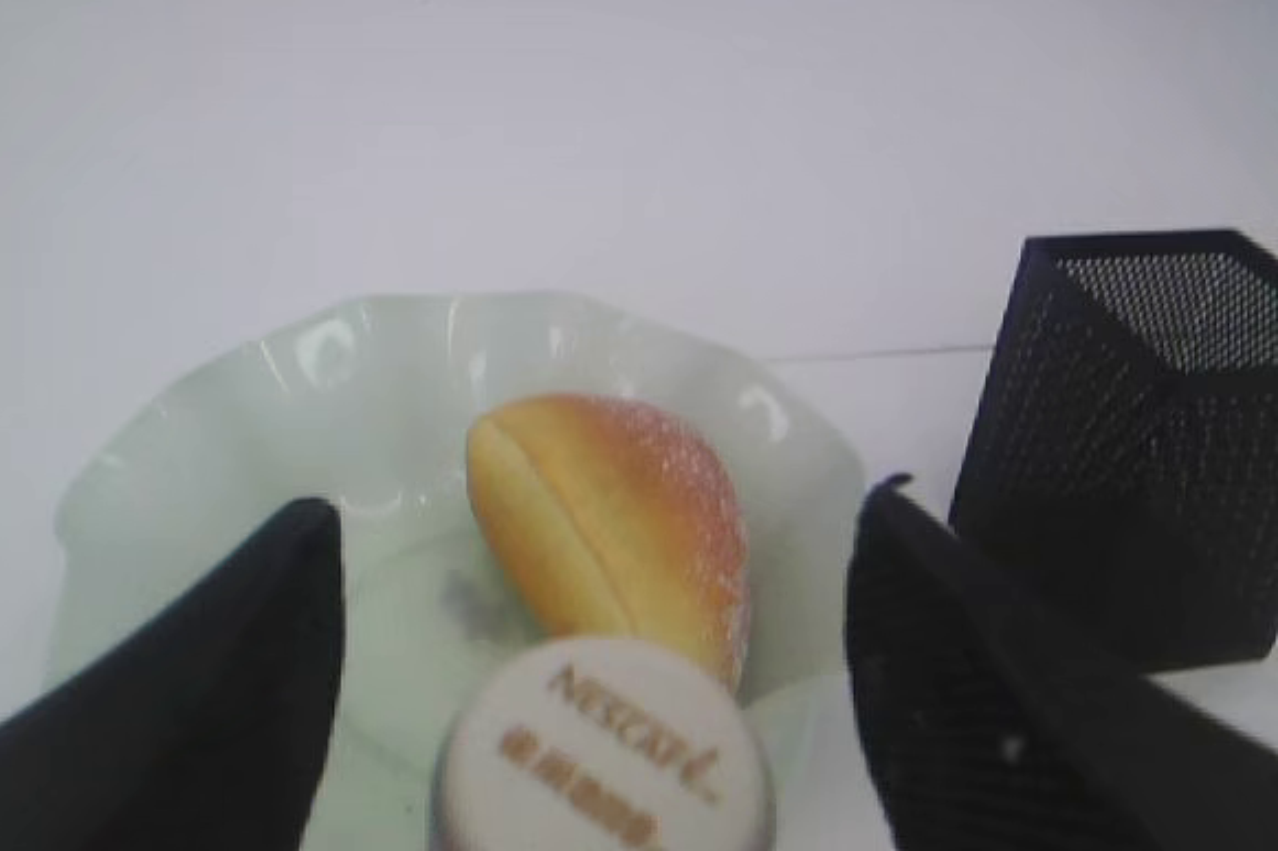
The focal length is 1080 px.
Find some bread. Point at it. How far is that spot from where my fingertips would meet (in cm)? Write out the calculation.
Where the fingertips would meet: pixel (596, 573), depth ≈ 12.0 cm
Bread: pixel (606, 509), depth ≈ 28.8 cm
Forward = object depth − fingertip depth = 28.8 − 12.0 = 16.8 cm
Right of the fingertips ≈ 0.6 cm
Down from the fingertips ≈ 2.7 cm
Distance = √(forward² + right² + down²) = √(16.8² + 0.6² + 2.7²) = 17.0 cm
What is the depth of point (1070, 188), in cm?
63.4
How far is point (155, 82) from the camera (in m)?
0.69
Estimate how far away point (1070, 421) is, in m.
0.31
